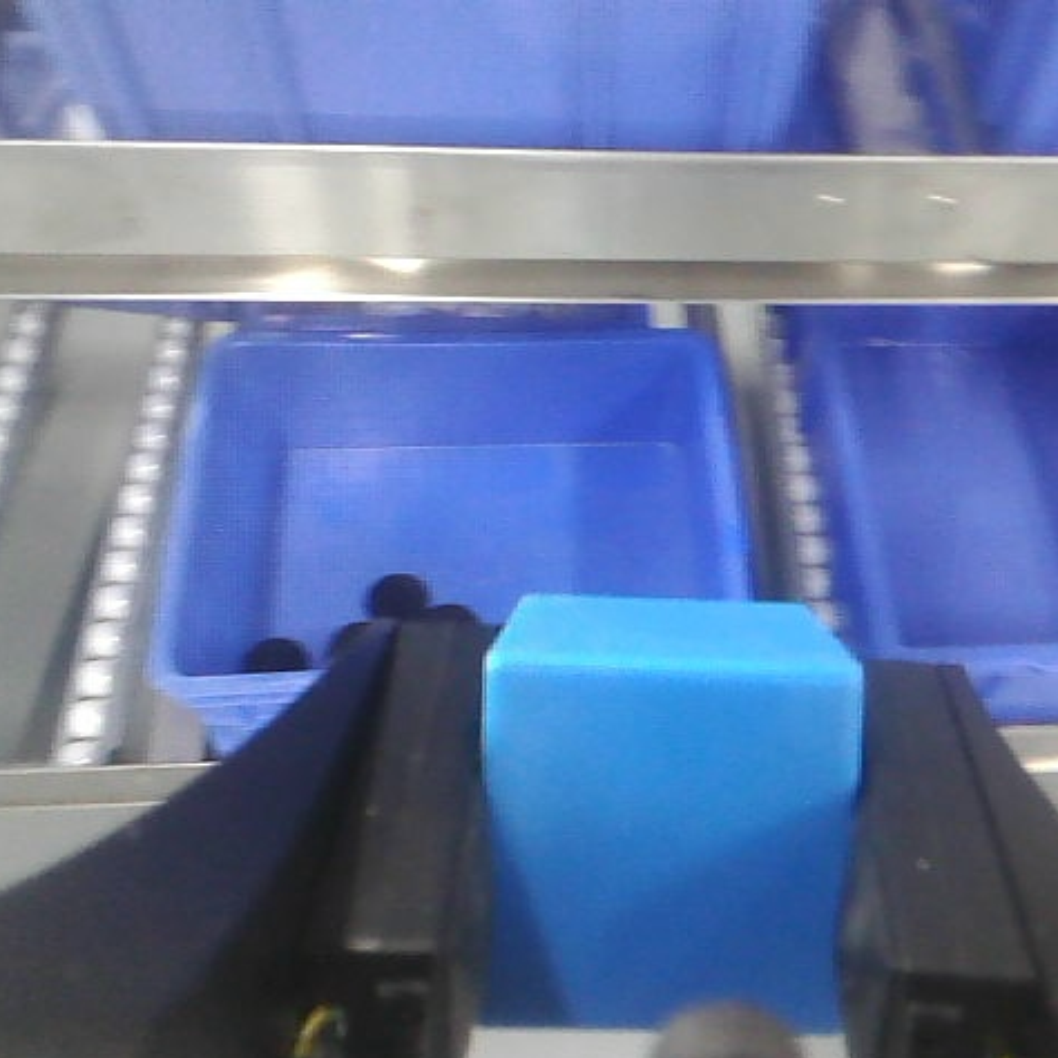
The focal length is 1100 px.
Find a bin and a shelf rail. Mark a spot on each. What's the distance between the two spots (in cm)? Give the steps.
Bin: pixel (467, 503), depth ≈ 97.7 cm
Shelf rail: pixel (672, 215), depth ≈ 52.9 cm
Difference in the image plane ≈ 22.5 cm
Depth difference = 97.7 − 52.9 = 44.8 cm
Distance = √(difference in the image plane² + depth difference²) = √(22.5² + 44.8²) = 50.1 cm
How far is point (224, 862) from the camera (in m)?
0.07
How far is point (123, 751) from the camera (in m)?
1.01
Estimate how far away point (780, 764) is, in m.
0.10
